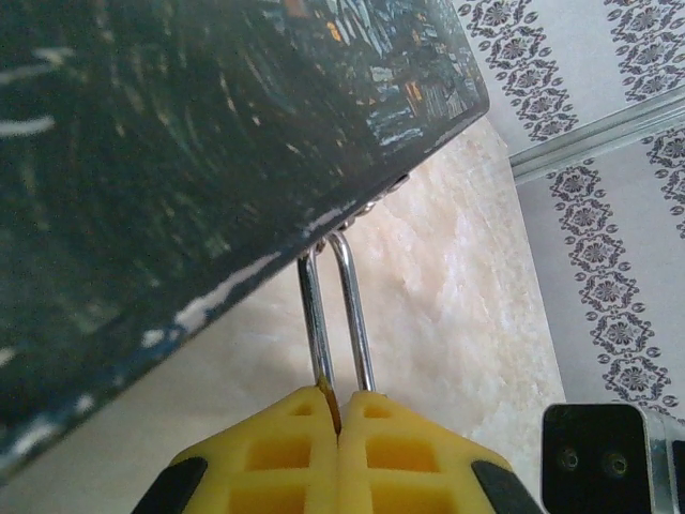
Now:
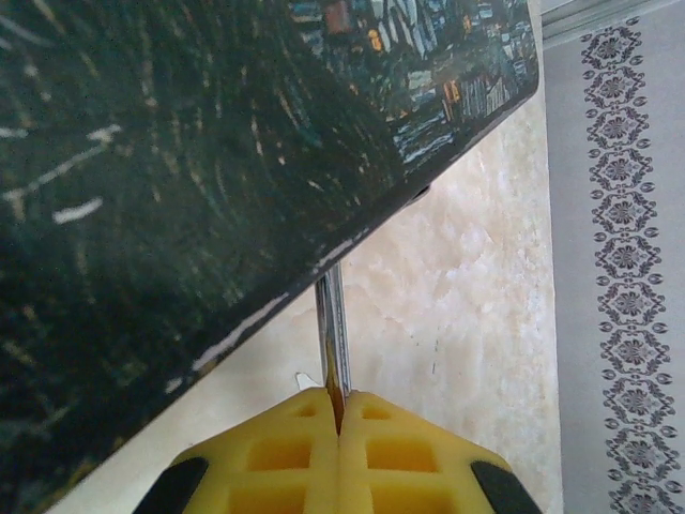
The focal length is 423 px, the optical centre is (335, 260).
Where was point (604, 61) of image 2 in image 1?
[571, 194]
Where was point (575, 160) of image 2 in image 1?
[563, 283]
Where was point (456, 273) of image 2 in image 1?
[481, 431]
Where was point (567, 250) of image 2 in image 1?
[574, 373]
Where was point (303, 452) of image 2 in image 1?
on the gripper
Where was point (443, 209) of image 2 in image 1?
[460, 365]
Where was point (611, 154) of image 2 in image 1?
[597, 277]
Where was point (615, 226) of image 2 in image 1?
[617, 347]
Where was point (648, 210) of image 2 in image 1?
[644, 330]
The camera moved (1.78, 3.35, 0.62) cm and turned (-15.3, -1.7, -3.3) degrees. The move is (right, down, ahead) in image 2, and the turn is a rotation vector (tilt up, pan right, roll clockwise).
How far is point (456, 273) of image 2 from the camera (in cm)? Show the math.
In image 1: (481, 431)
Lens distortion: small
With the camera's turn undone = (481, 431) rotated by (15.3, 1.7, 3.3) degrees = (478, 319)
Parallax in y = 319 - 273 = 46 px
Pixels from centre = 319 - 260 = 59 px
Depth = (focal length · move down - pixels from centre · move ahead) / parallax = (423 · 3.35 - 59 · 0.62) / 46 = (1417.05 - 36.58) / 46 = 1380.47 / 46 = 30.0 cm
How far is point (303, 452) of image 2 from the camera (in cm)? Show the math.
In image 1: it moves with the camera, so can't triangulate
Estimated depth ≈ 7.2 cm
